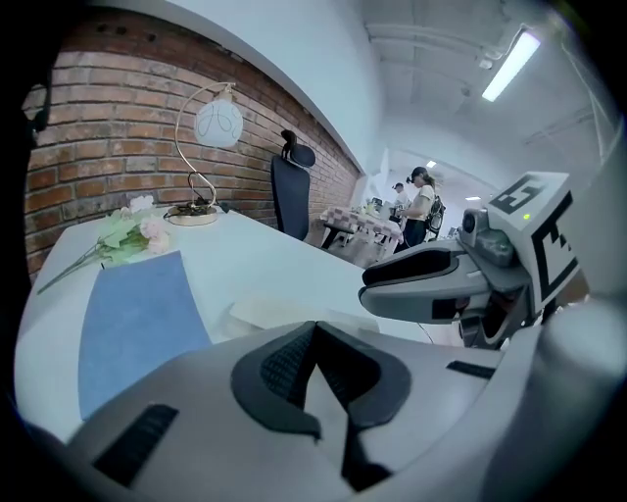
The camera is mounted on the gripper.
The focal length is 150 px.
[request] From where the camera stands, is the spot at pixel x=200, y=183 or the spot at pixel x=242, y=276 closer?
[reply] The spot at pixel x=242, y=276.
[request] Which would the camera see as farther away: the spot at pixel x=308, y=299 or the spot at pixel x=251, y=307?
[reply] The spot at pixel x=308, y=299.
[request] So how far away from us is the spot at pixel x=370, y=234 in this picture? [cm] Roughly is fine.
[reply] Roughly 349 centimetres.
